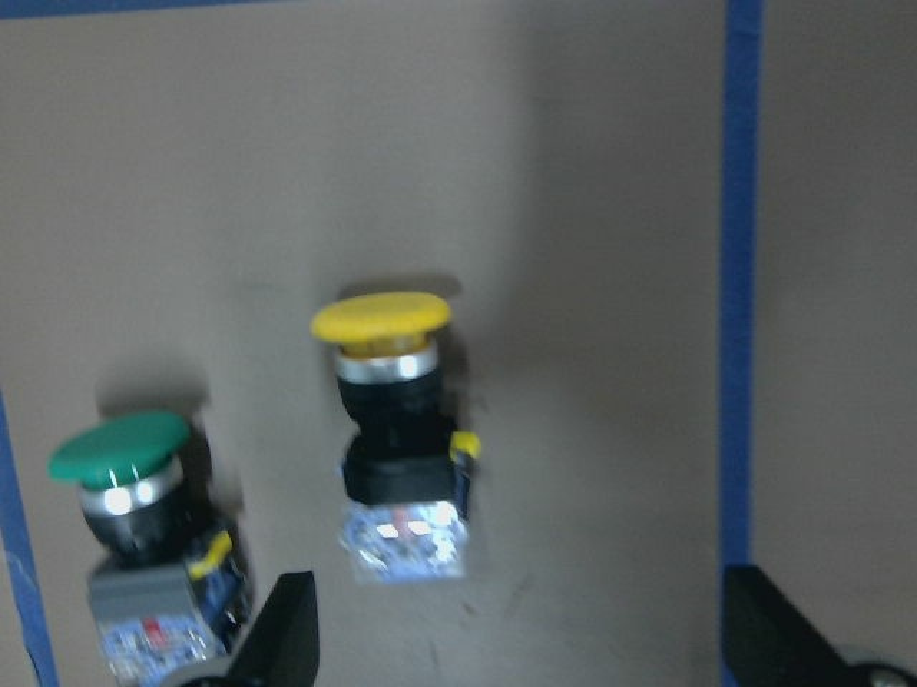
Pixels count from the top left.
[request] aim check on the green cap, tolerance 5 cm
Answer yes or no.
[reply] No
